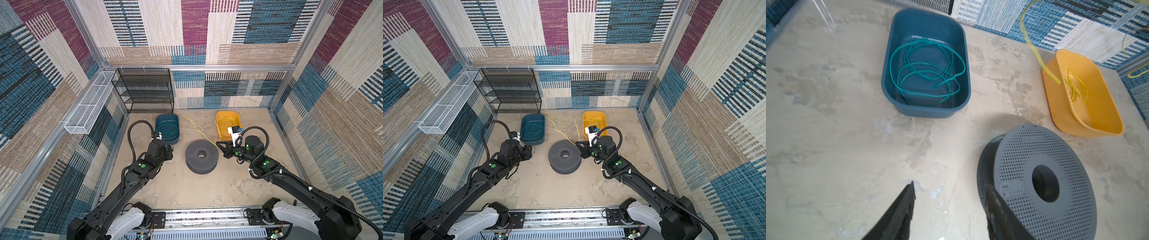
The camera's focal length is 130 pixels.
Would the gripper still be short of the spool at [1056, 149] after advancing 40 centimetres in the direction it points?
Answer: No.
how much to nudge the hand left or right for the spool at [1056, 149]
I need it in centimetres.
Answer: 21.0 to the right
